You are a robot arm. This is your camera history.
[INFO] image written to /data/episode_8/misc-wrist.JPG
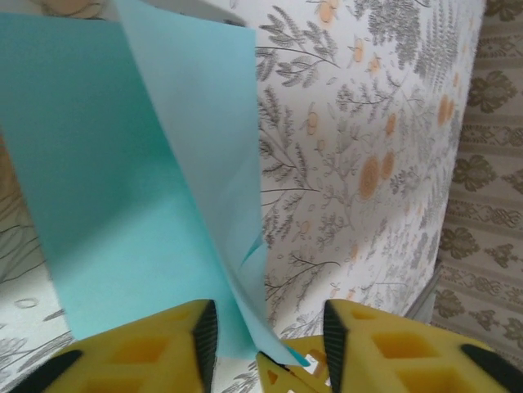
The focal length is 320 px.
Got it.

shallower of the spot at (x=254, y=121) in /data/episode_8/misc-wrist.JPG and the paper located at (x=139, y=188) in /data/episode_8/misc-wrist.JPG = the paper located at (x=139, y=188) in /data/episode_8/misc-wrist.JPG
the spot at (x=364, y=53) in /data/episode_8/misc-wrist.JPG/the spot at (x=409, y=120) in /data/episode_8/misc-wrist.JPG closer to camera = the spot at (x=364, y=53) in /data/episode_8/misc-wrist.JPG
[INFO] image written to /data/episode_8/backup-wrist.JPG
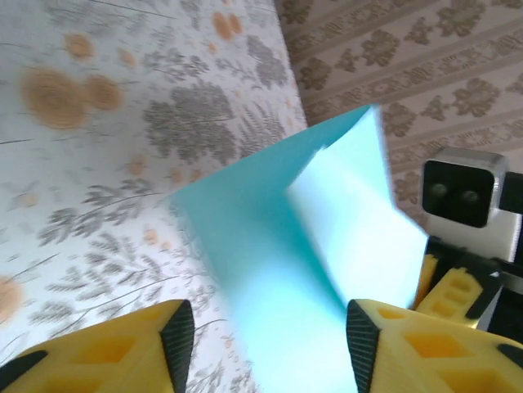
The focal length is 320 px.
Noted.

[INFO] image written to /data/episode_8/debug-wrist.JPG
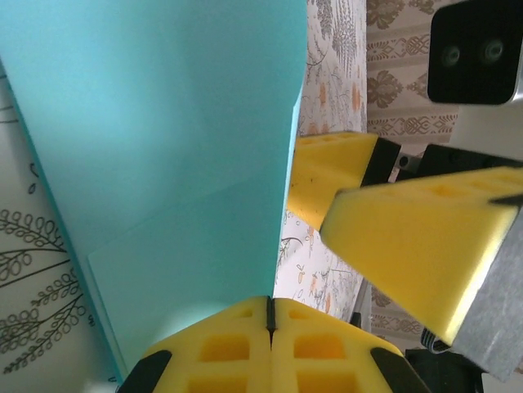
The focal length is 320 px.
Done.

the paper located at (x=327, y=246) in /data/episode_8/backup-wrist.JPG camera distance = 0.115 meters
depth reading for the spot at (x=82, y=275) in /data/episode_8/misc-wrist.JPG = 0.109 meters
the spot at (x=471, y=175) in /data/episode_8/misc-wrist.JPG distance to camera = 0.580 meters
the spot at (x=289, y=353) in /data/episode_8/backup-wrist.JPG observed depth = 0.115 meters
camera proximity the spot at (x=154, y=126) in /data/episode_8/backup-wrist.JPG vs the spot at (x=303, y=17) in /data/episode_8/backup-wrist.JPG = the spot at (x=154, y=126) in /data/episode_8/backup-wrist.JPG
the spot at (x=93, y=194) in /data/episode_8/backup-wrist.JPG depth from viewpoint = 0.247 meters
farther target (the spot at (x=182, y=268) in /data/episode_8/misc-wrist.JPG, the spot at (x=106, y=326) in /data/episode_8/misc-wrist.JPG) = the spot at (x=182, y=268) in /data/episode_8/misc-wrist.JPG
